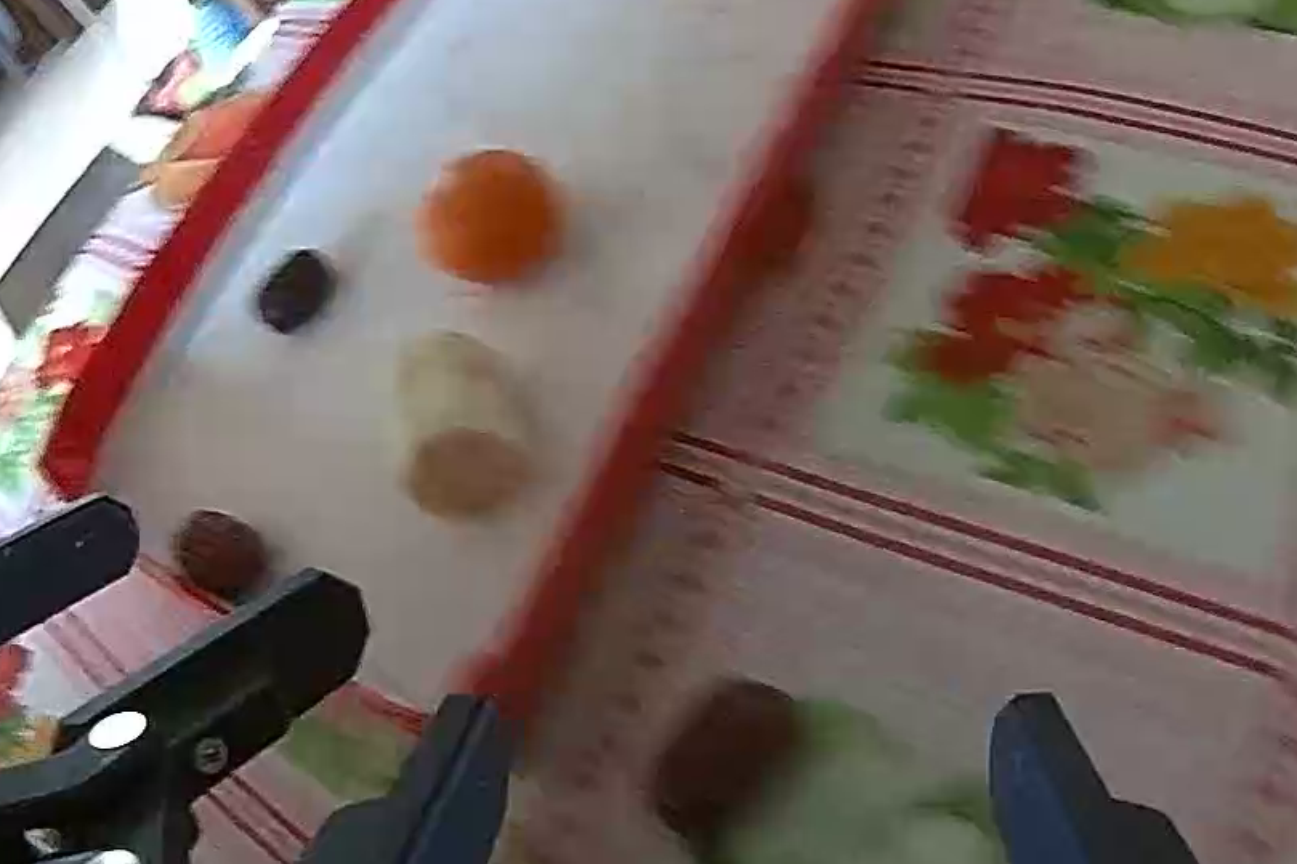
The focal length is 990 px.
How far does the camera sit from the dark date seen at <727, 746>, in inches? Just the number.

7.3

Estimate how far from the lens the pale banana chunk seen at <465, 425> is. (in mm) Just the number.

206

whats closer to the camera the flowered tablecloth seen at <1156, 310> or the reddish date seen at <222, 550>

flowered tablecloth

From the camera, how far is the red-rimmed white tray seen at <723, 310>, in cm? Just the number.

21.6

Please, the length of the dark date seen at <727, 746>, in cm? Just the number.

3.5

